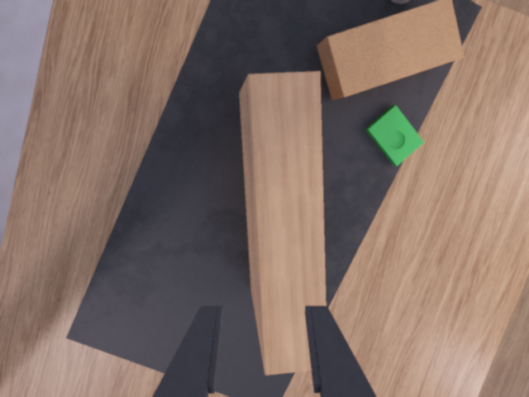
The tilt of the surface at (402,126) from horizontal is 1°.
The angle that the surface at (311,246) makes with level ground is 0°.
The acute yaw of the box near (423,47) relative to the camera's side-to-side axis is 18°.
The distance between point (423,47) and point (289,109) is 9.1 inches.
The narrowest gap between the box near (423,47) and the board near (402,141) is 1.2 inches.
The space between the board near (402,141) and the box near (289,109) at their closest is 4.0 inches.
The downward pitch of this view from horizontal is 78°.
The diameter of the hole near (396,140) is 0.9 inches.
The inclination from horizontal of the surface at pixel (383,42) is 0°.
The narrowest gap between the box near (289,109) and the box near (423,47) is 2.1 inches.
